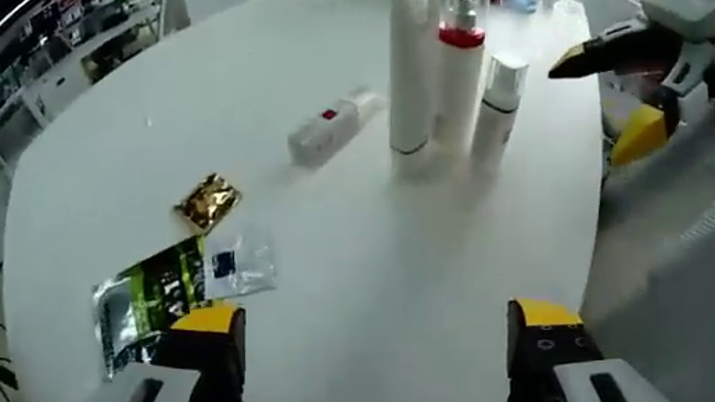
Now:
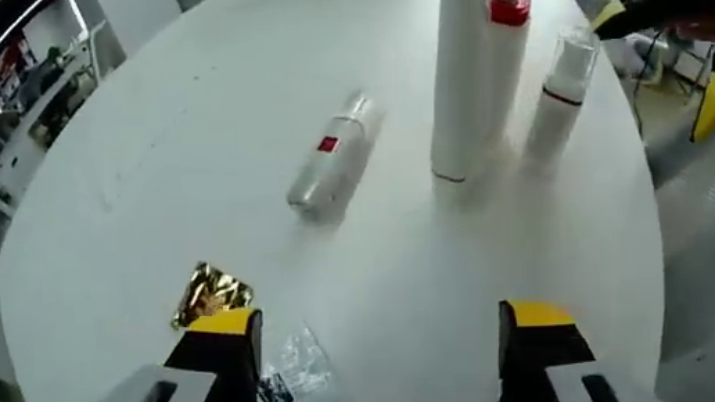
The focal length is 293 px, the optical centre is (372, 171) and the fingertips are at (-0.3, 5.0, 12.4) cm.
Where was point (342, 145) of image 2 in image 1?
[338, 118]
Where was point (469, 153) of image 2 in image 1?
[413, 134]
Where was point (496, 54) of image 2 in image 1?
[443, 67]
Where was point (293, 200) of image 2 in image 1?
[292, 142]
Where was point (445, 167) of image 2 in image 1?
[395, 140]
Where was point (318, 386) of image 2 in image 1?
[260, 268]
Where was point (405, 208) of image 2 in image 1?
[368, 169]
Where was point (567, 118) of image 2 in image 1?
[497, 123]
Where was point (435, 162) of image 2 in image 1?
[391, 138]
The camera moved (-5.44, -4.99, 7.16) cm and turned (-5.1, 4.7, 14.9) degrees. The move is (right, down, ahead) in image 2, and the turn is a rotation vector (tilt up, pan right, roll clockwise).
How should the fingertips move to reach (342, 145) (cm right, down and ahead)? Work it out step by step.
Match in image 1: (338, 118)
Lens distortion: small
Corrected for the turn = (338, 118) rotated by (5.1, -4.7, -14.9) degrees = (296, 104)
Disparity in x = 296 − 342 = -46 px
Pixels from centre = 296 − 372 = -76 px
Depth = (focal length × move right − pixels from centre × move ahead) / disparity = (293 × (-5.44) − (-76) × 7.16) / (-46) = (-1593.92 − (-544.16)) / (-46) = -1049.76 / (-46) = 22.8 cm
Right of the camera = (x − centre x) × depth / focal length = (342 − 372) × 22.8 / 293 = -2.3 cm
Down from the camera = (y − centre y) × depth / focal length = (145 − 171) × 22.8 / 293 = -2.0 cm
From the fingertips = (right, down, depth) − fingertips = (-2.3, -2.0, 22.8) − (-0.3, 5.0, 12.4) = (-2.0, -7.0, 10.4) cm
Between the fingers? no
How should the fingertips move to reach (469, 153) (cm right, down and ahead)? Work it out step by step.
Match in image 1: (413, 134)
Lens distortion: small
Corrected for the turn = (413, 134) rotated by (5.1, -4.7, -14.9) degrees = (375, 101)
Disparity in x = 375 − 469 = -94 px
Pixels from centre = 375 − 372 = 3 px
Depth = (focal length × move right − pixels from centre × move ahead) / disparity = (293 × (-5.44) − 3 × 7.16) / (-94) = (-1593.92 − 21.48) / (-94) = -1615.4 / (-94) = 17.2 cm
Right of the camera = (x − centre x) × depth / focal length = (469 − 372) × 17.2 / 293 = 5.7 cm
Down from the camera = (y − centre y) × depth / focal length = (153 − 171) × 17.2 / 293 = -1.1 cm
From the fingertips = (right, down, depth) − fingertips = (5.7, -1.1, 17.2) − (-0.3, 5.0, 12.4) = (6.0, -6.1, 4.8) cm
Between the fingers? no
